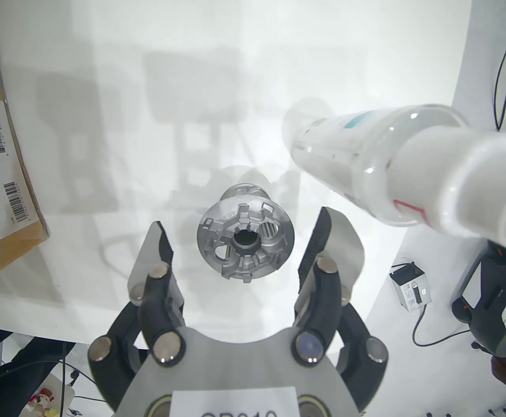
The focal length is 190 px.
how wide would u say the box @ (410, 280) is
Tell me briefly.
It's about 13.5 centimeters across.
